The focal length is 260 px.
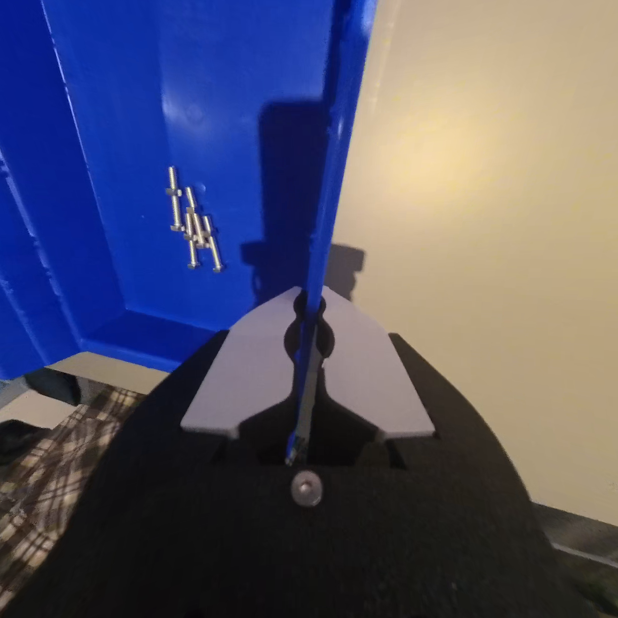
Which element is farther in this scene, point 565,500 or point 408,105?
point 565,500

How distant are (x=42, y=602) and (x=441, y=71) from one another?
228mm

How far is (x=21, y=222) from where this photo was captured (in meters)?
0.169

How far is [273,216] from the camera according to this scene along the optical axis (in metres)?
0.189

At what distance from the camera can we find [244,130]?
6.57 inches

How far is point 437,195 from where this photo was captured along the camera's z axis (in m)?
0.169

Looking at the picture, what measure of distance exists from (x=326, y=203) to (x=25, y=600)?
0.107 m

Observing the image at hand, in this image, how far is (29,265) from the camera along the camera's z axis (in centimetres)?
17.7

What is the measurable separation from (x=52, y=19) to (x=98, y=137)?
61 mm

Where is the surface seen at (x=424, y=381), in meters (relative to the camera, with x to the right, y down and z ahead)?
(0.034, 0.021, 0.076)

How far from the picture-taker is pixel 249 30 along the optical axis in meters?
0.142

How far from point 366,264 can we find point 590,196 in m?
0.136

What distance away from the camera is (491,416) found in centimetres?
25.4

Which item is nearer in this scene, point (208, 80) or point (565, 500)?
point (208, 80)

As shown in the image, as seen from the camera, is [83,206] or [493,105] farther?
[83,206]

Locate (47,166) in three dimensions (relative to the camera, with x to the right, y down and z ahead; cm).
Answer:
(-17.6, -9.6, 17.5)

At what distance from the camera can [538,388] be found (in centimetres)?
22.8

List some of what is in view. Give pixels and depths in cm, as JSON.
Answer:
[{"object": "thin blue plastic bin wall", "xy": [334, 160], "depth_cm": 8.3}]
